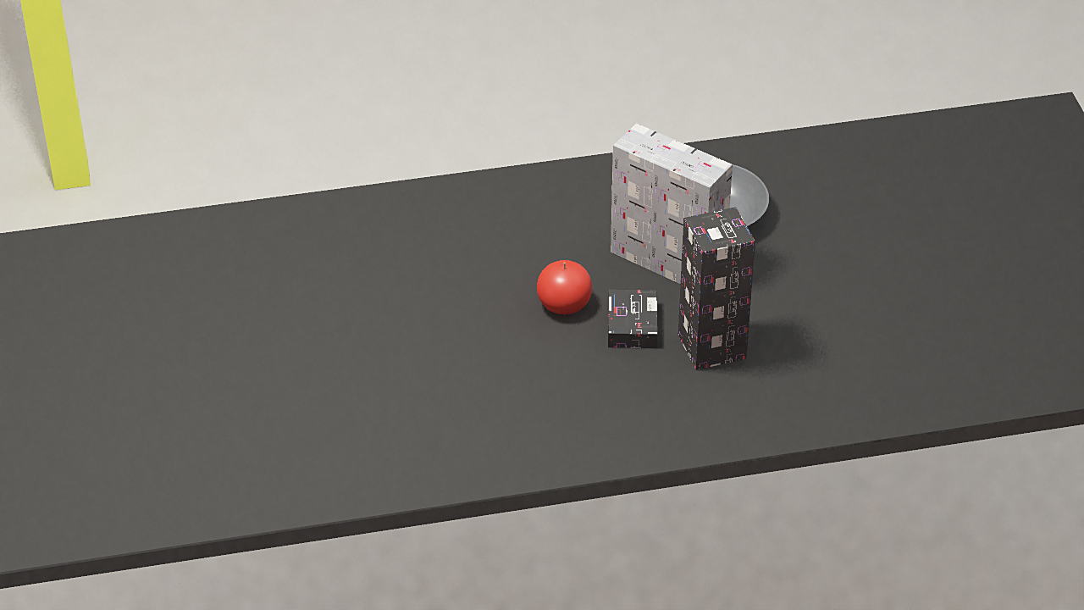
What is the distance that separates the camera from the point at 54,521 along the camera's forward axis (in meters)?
3.045

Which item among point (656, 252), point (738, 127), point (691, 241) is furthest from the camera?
point (738, 127)

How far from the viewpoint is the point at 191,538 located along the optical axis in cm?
302.4

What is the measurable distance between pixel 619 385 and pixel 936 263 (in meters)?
0.499

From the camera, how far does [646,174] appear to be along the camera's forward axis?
128.52 inches

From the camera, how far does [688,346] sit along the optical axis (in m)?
3.246

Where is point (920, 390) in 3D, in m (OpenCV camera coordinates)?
(0.492, 0.112, 3.205)

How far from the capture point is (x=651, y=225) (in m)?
3.319

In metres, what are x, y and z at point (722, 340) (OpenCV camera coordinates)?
(0.236, 0.046, 3.210)

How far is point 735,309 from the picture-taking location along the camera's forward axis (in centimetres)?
317.9

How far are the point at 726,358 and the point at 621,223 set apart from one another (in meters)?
0.255

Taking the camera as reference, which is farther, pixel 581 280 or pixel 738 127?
pixel 738 127

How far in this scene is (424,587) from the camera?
4090 mm

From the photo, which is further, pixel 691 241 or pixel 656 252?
pixel 656 252

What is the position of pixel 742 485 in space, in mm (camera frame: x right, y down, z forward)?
(346, 312, 4253)

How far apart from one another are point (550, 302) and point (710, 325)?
0.749 feet

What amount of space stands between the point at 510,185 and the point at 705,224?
1.509ft

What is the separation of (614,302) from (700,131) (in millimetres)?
1714

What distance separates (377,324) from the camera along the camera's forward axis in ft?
10.826

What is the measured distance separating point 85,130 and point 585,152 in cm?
100.9

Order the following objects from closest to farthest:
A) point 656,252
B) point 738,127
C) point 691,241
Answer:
point 691,241 → point 656,252 → point 738,127

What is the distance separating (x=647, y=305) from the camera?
3.285 meters
